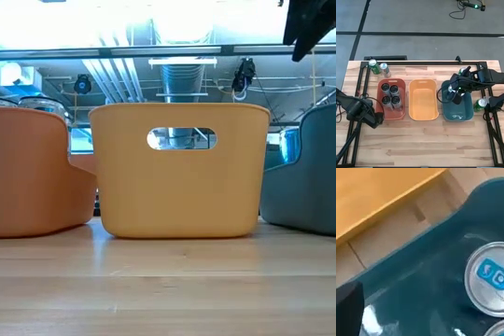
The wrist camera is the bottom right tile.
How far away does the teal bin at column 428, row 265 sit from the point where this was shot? 0.345 metres
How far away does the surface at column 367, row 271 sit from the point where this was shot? 0.275 metres
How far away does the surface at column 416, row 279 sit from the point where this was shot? 0.344 metres
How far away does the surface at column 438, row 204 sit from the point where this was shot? 0.359 metres
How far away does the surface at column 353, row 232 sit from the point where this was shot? 0.310 metres
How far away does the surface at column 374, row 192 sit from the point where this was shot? 0.353 metres
